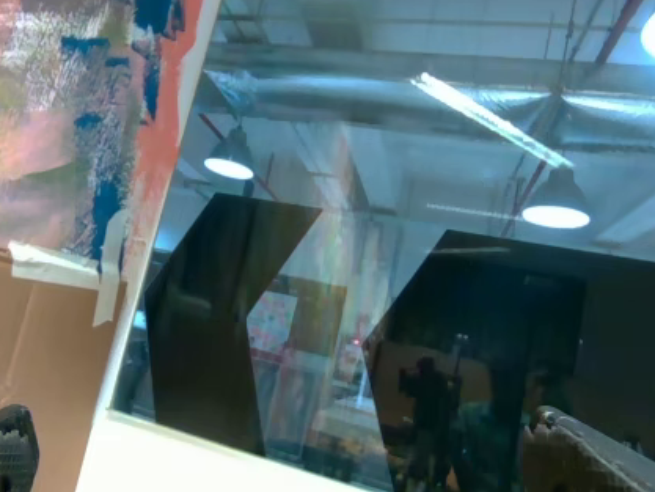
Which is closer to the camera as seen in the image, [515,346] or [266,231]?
[515,346]

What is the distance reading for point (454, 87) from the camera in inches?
33.33

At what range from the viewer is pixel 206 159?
2.960 ft

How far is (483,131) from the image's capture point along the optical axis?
0.828 m

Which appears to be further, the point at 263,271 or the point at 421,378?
the point at 263,271

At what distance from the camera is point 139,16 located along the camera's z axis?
2.548 ft

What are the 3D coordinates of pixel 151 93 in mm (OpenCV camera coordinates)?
(-298, -257, 837)

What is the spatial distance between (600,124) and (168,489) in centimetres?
87.4

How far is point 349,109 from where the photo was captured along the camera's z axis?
2.857 feet

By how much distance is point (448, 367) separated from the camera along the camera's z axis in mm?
786

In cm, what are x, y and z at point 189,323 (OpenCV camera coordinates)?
(-24.1, 13.4, 86.5)

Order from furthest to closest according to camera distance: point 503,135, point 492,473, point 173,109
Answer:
point 173,109 > point 503,135 > point 492,473

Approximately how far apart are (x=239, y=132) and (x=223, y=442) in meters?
0.531

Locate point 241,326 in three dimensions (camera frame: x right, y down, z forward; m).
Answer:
(-0.147, 0.135, 0.848)

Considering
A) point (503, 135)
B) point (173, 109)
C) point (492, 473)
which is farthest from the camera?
point (173, 109)

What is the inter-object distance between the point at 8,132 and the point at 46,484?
1.721ft

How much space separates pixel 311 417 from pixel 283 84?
22.29 inches

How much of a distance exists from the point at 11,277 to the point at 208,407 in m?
0.381

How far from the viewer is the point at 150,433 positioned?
819mm

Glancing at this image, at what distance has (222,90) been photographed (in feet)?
3.009

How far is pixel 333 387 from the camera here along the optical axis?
0.809 metres

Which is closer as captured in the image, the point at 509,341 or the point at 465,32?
the point at 509,341

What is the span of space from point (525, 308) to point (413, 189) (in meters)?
0.244
